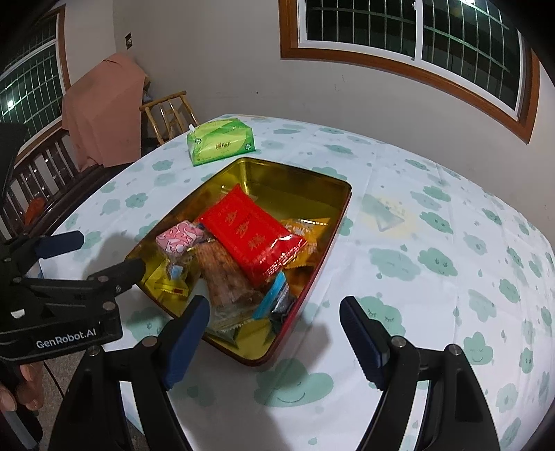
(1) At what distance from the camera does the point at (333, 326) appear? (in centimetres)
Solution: 18.5 cm, roughly.
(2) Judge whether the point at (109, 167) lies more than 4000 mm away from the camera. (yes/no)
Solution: No
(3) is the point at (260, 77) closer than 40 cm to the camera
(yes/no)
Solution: No
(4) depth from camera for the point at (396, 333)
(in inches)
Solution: The point at (396, 333) sits about 6.8 in away.
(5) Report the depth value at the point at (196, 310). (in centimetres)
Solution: It's about 9.7 cm away.
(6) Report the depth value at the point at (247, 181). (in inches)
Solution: Maybe 13.1 in.
